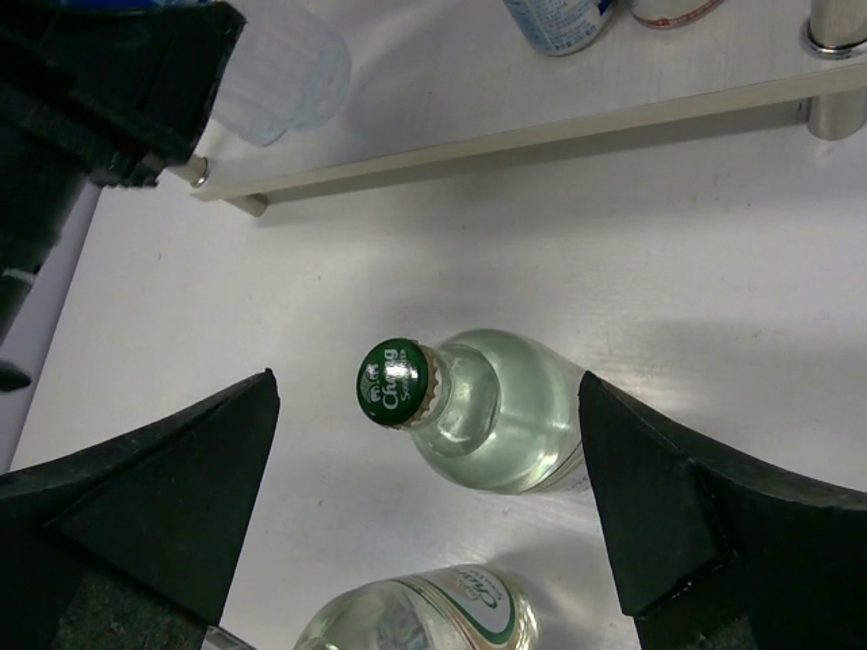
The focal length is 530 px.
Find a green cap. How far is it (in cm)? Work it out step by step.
Position in the image: (393, 382)
Opposite edges: (392, 339), (392, 425)
Apparent size = 425 - 339 = 86 px
True size ~ 2.6 cm
Distance from the camera = focal length * true size / apparent size = 530 * 2.6 / 86 = 16.0 cm
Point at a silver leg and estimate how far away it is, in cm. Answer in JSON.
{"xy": [835, 30], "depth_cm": 20.7}
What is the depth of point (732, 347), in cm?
26.4
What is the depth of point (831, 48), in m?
0.213
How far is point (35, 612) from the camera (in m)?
0.067
